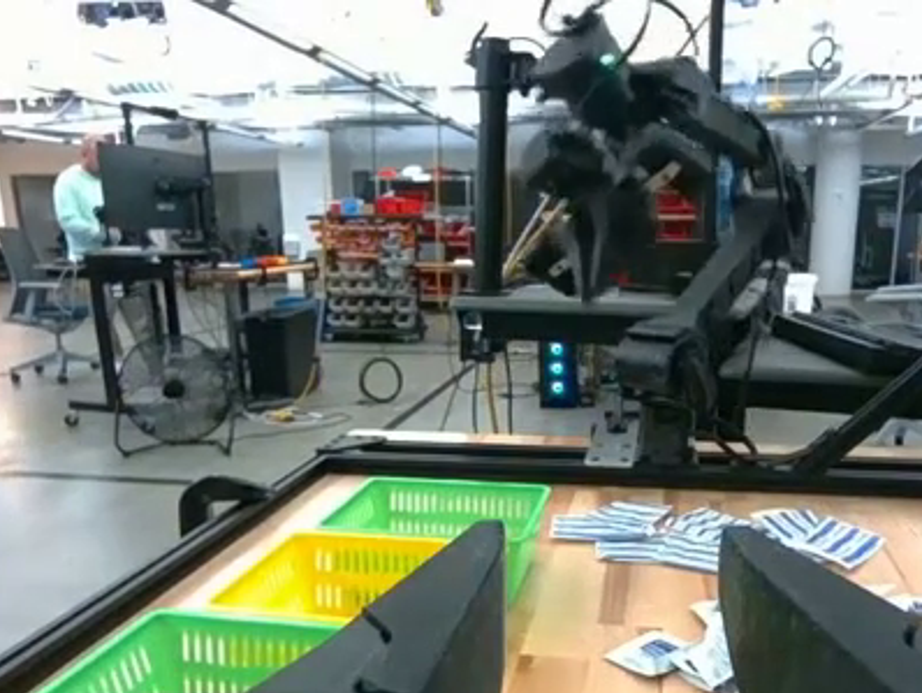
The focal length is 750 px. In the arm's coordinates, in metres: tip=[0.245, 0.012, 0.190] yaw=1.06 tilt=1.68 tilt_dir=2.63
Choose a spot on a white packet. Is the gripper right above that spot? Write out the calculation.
White packet: at (645, 657)
Spot straight below the gripper: below the picture
Offset right in the picture ≈ 0.047 m
Offset up in the picture ≈ 0.295 m
Picture right, in the arm's axes = (cos(yaw), sin(yaw)) = (cos(1.06), sin(1.06)) = (0.489, 0.872)
Picture up, in the arm's axes = (-sin(yaw), cos(yaw)) = (-0.872, 0.489)
Move = offset right × picture right + offset up × picture up = 0.047 × (0.489, 0.872) + 0.295 × (-0.872, 0.489) = (-0.234, 0.185) m
New position = tip + move = (0.245, 0.012) + (-0.234, 0.185) = (0.011, 0.197) m
Length of the move = √((-0.234)² + 0.185²) = 0.298 m
Lined up (within 0.02 m)? 0.298 ≥ 0.02, so no
